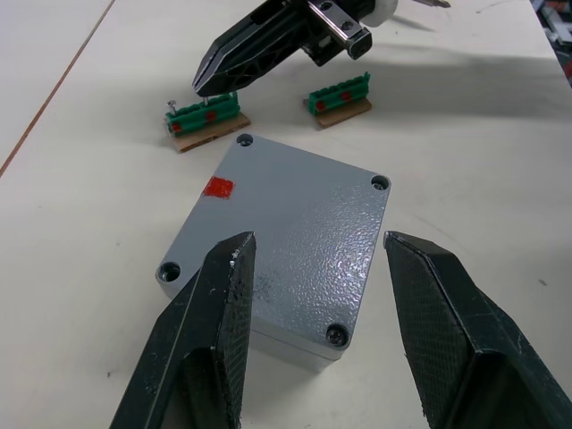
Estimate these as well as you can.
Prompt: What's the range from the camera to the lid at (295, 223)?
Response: 13.6 cm

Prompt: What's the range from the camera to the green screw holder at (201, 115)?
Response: 22.2 cm

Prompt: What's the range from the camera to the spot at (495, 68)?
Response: 29.7 cm

